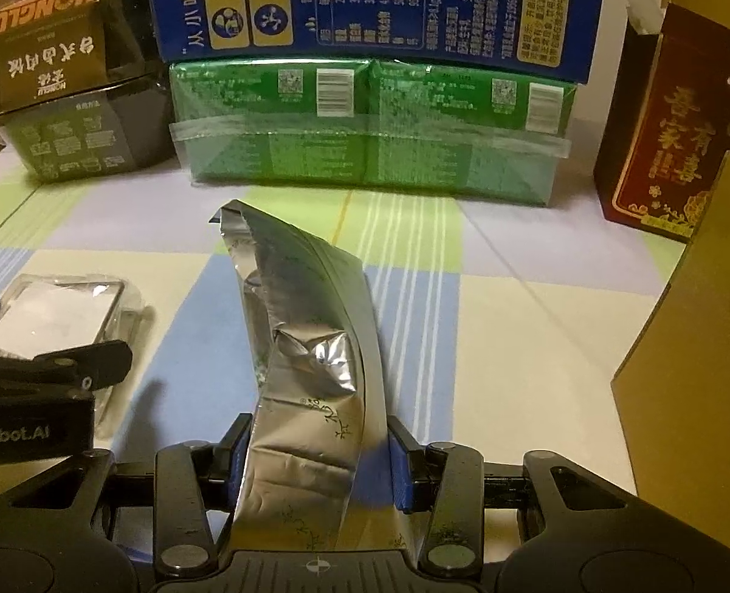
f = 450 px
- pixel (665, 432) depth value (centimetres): 14.4
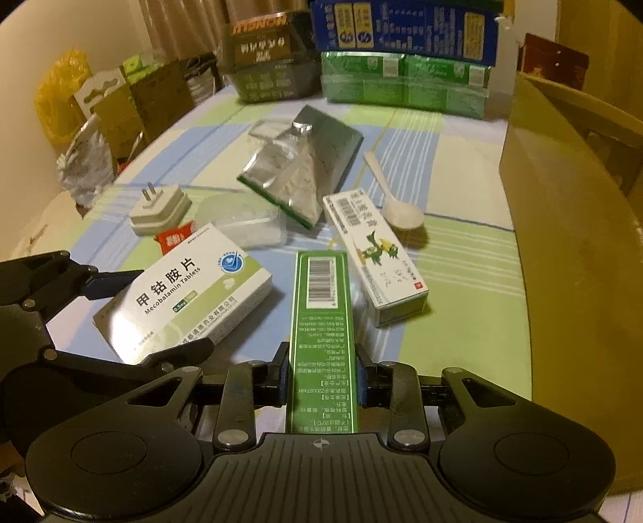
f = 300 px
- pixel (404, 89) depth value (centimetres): 37.4
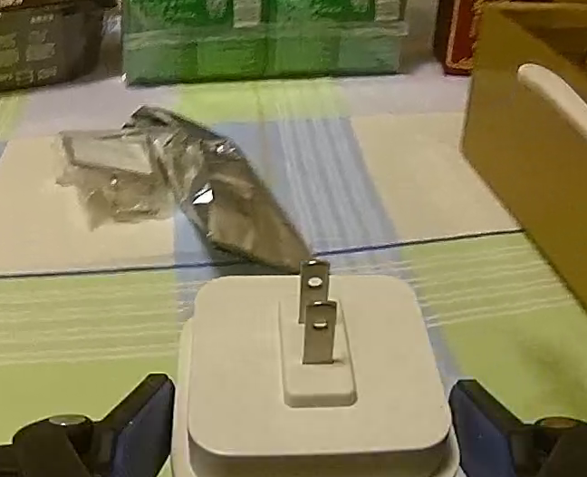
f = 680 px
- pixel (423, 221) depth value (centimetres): 45.1
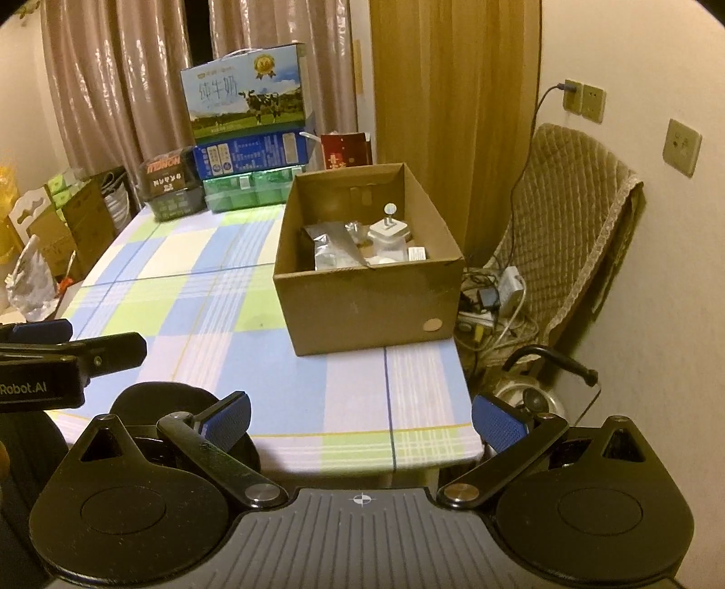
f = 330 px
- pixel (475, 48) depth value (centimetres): 66.7
